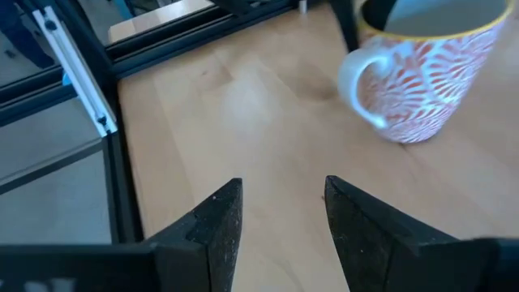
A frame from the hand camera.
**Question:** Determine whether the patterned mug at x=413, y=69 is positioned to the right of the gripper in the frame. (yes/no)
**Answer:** yes

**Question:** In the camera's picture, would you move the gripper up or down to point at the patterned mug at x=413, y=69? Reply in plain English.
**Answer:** To face the patterned mug at x=413, y=69 head-on, the arm should shift in its camera frame up.

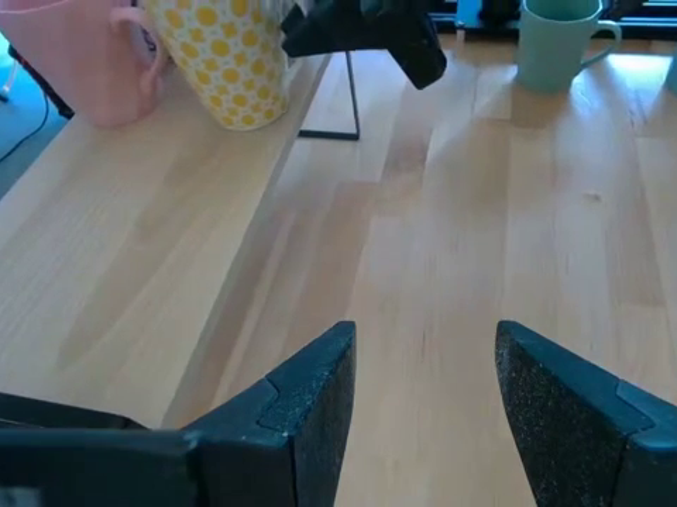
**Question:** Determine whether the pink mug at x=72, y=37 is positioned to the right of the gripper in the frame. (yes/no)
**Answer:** no

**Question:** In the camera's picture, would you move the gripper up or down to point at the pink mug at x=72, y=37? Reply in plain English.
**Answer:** To face the pink mug at x=72, y=37 head-on, the arm should shift in its camera frame up.

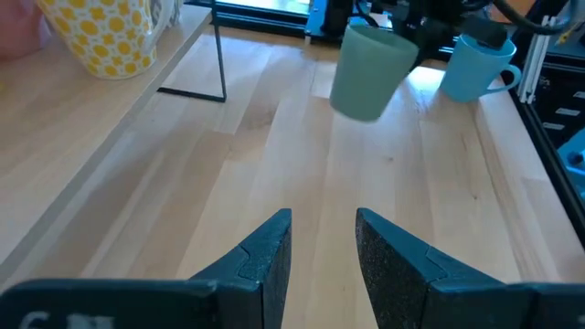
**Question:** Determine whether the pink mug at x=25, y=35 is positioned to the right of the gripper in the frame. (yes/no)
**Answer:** no

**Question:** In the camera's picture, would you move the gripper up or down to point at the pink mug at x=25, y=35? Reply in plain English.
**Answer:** To face the pink mug at x=25, y=35 head-on, the arm should shift in its camera frame up.

